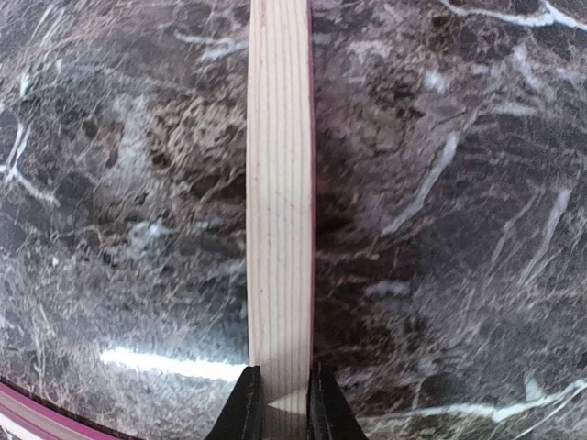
range the spot at pixel column 130, row 58 to the spot at pixel column 184, row 249 (centimeters) = 8.3
3D distance between the spot at pixel column 356, row 69 and the spot at pixel column 257, row 187 (centimeters) = 5.4
more distant of the spot at pixel column 257, row 187 / the spot at pixel column 130, row 58 = spot at pixel column 130, row 58
the spot at pixel column 416, row 267 → the spot at pixel column 229, row 211 length (centimeters) = 6.5
depth reading for the spot at pixel column 184, row 249 (centimeters) = 10.7
camera depth of the spot at pixel column 492, row 159 (centimeters) = 9.1
